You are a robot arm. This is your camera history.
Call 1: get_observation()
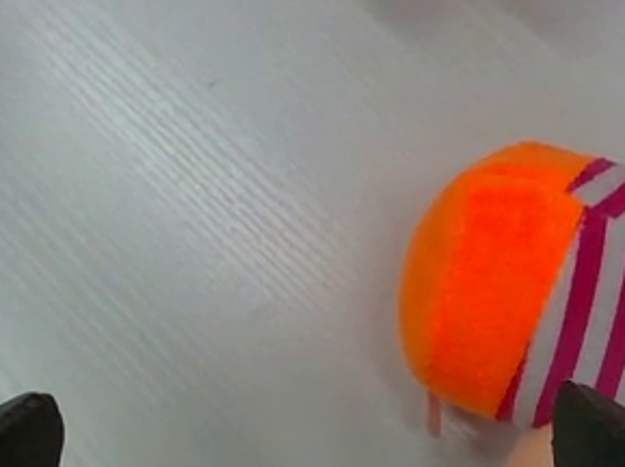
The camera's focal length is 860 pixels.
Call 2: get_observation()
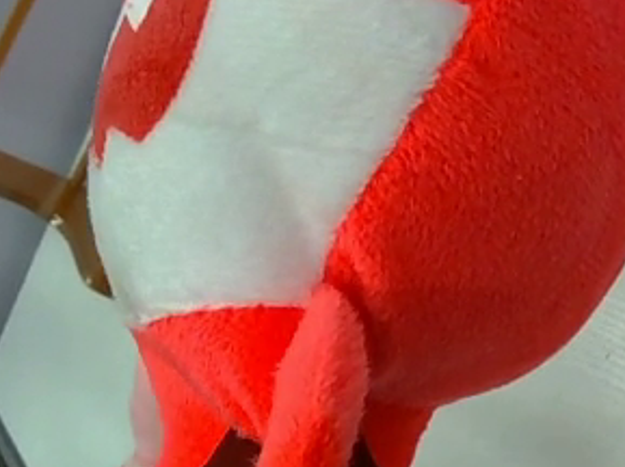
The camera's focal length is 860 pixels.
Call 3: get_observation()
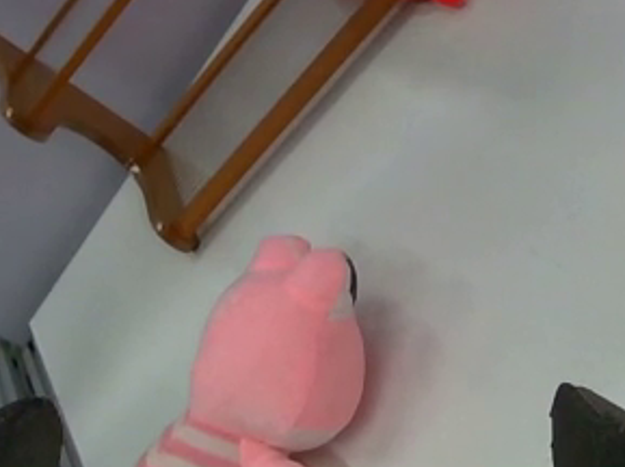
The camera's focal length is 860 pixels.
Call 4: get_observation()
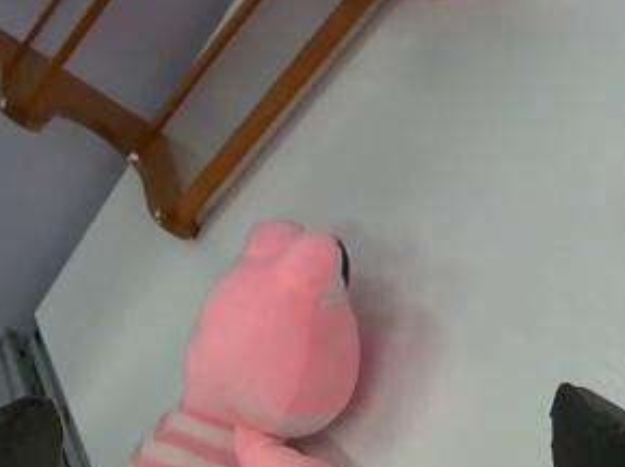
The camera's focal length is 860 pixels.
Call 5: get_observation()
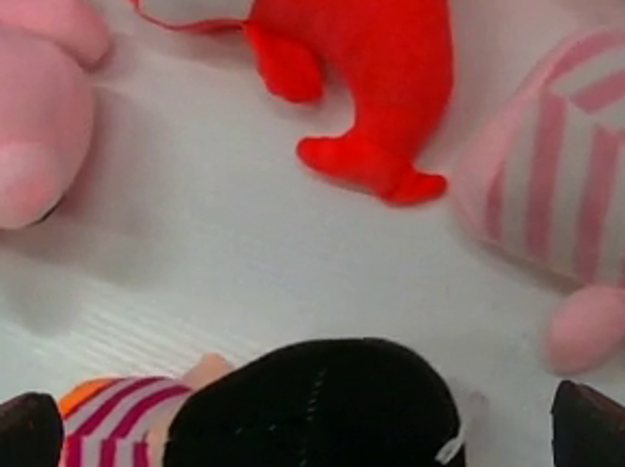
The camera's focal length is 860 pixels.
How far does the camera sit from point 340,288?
about 360 mm

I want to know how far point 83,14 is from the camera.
about 403 mm

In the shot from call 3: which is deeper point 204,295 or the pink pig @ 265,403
point 204,295

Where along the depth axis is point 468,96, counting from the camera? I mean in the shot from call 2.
about 108 mm

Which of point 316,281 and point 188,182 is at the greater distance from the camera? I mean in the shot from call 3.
point 188,182

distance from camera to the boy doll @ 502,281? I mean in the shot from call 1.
about 209 mm

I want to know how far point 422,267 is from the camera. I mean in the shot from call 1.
about 230 mm

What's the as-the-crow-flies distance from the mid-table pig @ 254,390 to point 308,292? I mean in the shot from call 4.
about 55 mm

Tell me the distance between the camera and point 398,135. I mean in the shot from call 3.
about 571 mm

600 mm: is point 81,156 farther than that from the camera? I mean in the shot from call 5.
no

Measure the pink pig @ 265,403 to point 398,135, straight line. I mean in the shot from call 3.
about 226 mm

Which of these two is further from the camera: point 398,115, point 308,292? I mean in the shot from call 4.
point 398,115

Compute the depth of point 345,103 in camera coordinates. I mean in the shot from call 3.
about 646 mm

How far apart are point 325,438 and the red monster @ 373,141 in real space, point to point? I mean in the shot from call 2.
about 38 mm

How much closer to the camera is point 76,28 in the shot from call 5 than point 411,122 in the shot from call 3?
171 mm

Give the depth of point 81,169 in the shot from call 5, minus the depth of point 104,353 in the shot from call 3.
-315 mm

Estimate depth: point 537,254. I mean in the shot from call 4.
about 413 mm

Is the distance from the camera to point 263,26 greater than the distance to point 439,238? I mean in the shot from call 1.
yes

